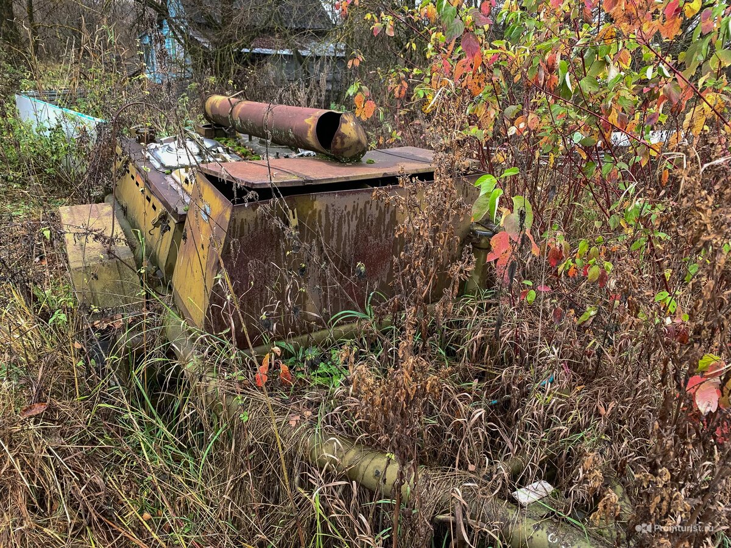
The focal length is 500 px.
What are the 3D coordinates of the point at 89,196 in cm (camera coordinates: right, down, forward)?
(-237, -66, 433)

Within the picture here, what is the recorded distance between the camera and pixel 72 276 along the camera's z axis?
2.53 metres

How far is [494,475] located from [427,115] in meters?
4.75

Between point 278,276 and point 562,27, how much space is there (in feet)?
5.97

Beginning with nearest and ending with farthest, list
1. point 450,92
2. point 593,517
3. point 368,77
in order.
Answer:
point 593,517, point 450,92, point 368,77

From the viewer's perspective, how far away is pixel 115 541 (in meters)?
1.89

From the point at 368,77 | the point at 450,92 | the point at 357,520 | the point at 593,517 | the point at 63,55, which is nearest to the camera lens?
the point at 593,517

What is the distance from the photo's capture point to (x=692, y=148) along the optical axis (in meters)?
1.19

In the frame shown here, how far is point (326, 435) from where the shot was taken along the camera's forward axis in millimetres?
1968

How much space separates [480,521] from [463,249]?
4.22 feet

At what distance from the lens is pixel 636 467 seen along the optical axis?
1910 mm

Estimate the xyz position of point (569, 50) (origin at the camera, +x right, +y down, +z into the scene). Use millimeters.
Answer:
(792, -868, 1956)

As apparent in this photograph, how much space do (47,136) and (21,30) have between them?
430 centimetres

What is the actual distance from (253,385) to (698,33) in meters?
1.99

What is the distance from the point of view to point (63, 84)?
20.5 ft

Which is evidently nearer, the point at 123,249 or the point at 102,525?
the point at 102,525

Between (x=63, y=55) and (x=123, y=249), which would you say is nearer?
(x=123, y=249)

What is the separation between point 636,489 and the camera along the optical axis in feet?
5.68

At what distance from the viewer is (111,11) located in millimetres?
8023

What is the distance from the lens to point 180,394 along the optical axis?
7.76 ft

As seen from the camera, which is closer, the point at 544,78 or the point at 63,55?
the point at 544,78

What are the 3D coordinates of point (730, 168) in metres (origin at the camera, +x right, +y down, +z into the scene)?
(0.86, -0.25, 1.18)

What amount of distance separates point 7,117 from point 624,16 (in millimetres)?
6214
